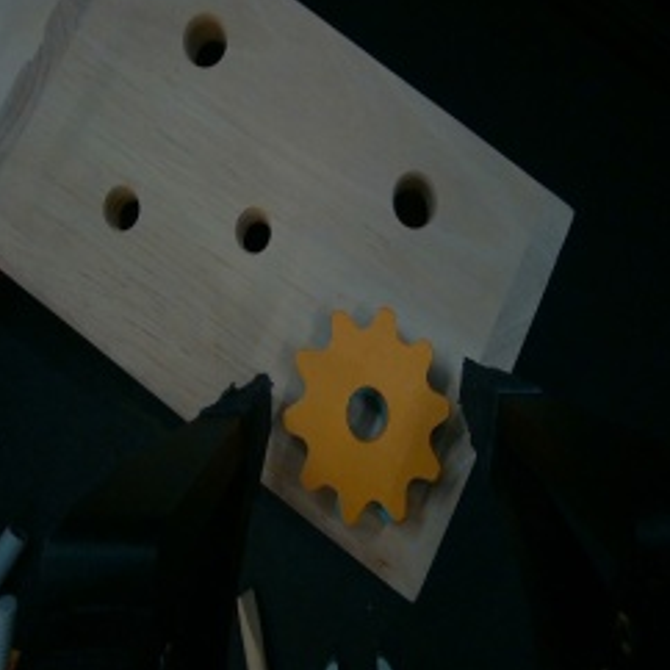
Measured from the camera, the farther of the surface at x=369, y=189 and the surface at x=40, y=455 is the surface at x=40, y=455.
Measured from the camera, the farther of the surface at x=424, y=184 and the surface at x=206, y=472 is the surface at x=424, y=184.
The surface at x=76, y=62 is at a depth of 16.2 centimetres.
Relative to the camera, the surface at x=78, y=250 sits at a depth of 15.5 centimetres.
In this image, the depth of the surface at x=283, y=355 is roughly 15.2 centimetres.
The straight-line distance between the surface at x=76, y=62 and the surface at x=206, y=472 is 13.8 centimetres.
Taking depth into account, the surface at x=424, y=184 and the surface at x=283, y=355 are 6.9 centimetres apart.
